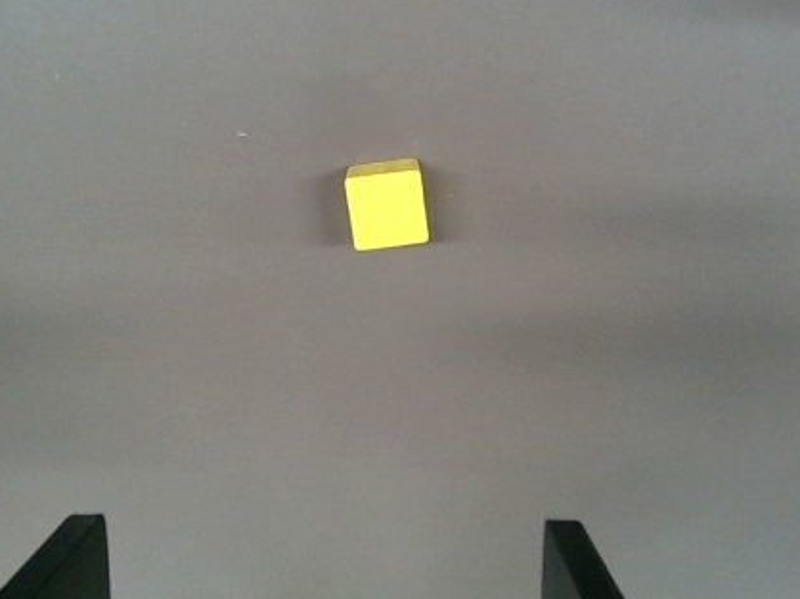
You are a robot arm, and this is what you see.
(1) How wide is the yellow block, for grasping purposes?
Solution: approx. 4.8 cm
